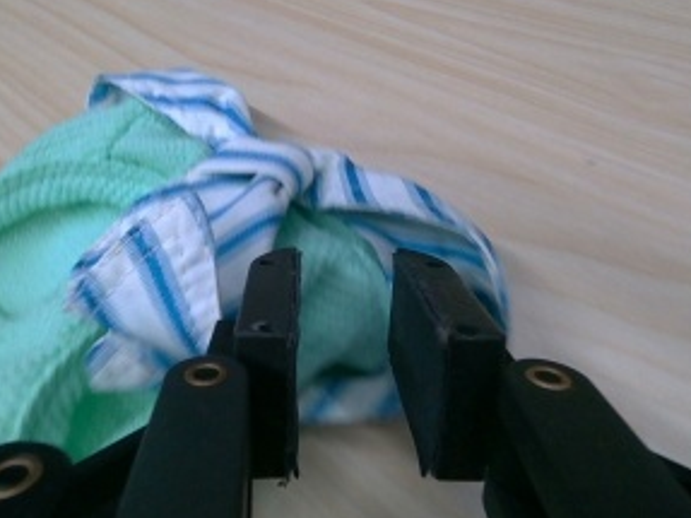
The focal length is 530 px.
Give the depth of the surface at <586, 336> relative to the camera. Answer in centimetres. 13.3 cm
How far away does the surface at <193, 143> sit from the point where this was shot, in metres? 0.151 m
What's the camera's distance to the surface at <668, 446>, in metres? 0.119 m
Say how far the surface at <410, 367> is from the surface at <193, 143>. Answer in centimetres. 9.9 cm
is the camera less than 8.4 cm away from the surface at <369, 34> no
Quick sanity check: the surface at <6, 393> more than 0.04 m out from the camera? yes
